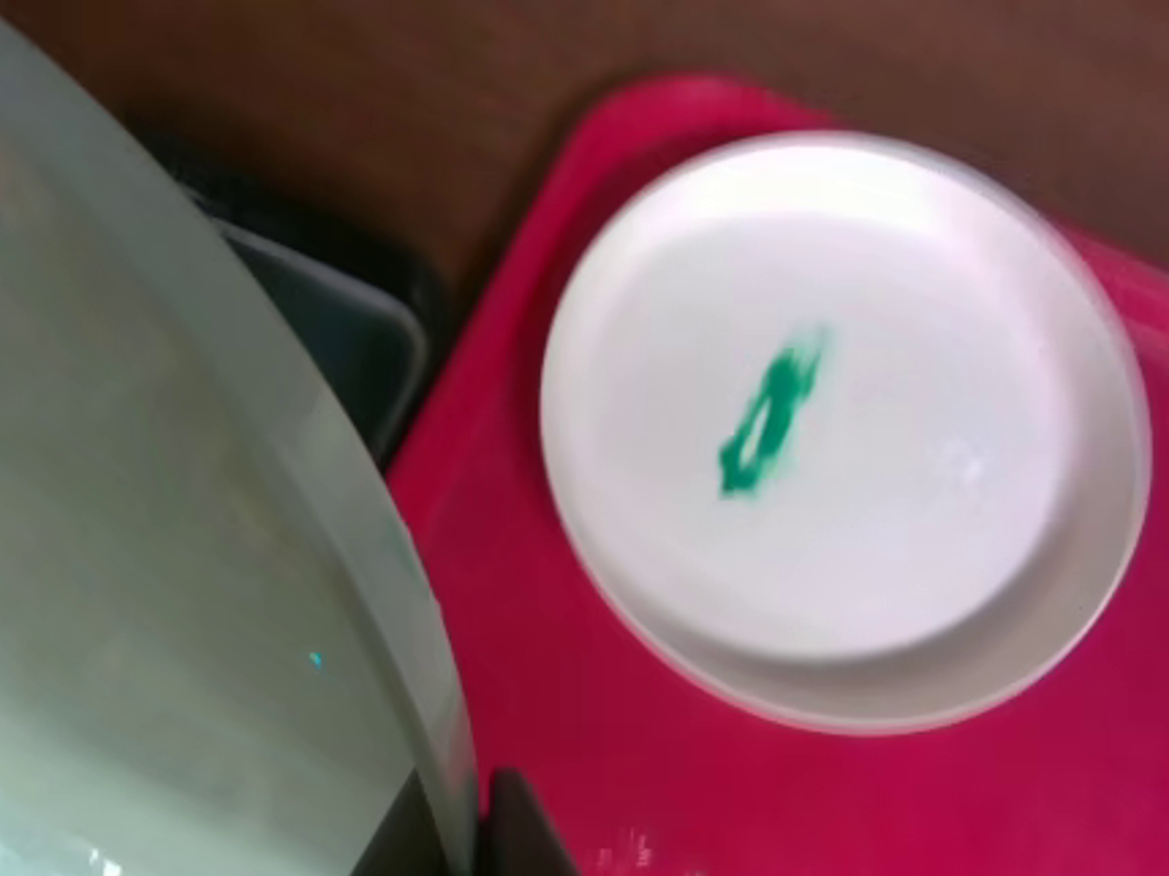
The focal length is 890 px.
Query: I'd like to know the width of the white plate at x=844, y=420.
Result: Around 19.1 centimeters, I'd say.
